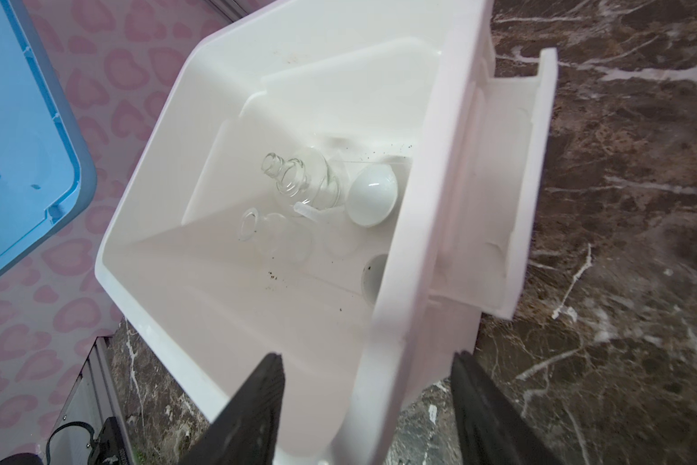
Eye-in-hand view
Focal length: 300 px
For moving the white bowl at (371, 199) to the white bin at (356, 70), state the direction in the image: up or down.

Up.

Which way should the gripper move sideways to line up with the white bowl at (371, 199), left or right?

Right.

